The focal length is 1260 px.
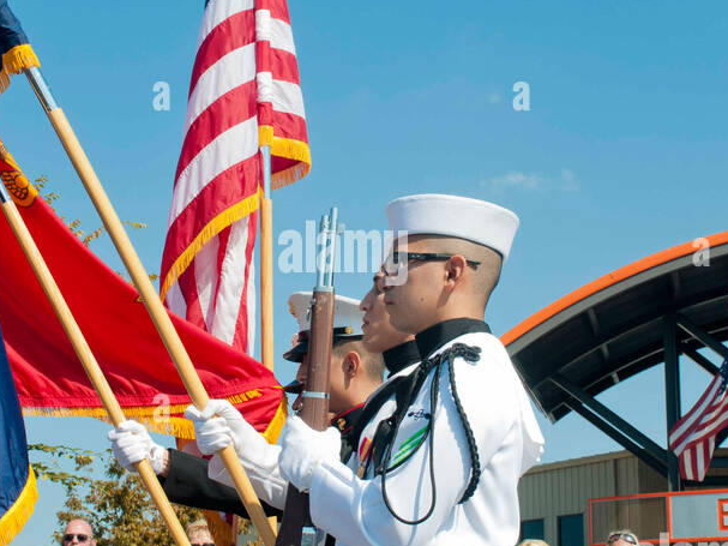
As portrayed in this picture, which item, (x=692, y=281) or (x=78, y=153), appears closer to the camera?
(x=78, y=153)

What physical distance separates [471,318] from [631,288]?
65.0ft

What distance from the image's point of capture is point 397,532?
2907 millimetres

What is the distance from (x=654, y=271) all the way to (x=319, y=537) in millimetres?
19292

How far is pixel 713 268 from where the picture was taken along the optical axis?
23218mm

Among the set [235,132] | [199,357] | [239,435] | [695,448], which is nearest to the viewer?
[239,435]

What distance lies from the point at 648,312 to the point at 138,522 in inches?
415

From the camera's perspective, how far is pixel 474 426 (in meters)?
3.03

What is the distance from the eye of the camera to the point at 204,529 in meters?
8.71

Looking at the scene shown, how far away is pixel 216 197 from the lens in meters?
6.99

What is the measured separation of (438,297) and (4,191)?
2179 millimetres

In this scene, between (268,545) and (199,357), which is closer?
(268,545)

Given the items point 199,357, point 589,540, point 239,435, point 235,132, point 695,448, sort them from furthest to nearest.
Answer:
1. point 589,540
2. point 695,448
3. point 235,132
4. point 199,357
5. point 239,435

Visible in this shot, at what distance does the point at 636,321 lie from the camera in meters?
24.7

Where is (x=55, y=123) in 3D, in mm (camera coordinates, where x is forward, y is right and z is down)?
(4191, -1030, -500)

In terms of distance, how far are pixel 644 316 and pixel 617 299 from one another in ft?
5.34

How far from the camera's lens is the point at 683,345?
2588 cm

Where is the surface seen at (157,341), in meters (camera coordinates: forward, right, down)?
(5.67, -0.94, 0.31)

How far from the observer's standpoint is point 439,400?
3.06 metres

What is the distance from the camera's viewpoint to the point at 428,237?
3463mm

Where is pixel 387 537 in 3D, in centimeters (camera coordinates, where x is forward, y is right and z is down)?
(292, 6, 62)

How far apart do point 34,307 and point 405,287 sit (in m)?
2.62

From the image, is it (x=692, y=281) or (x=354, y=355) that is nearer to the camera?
(x=354, y=355)
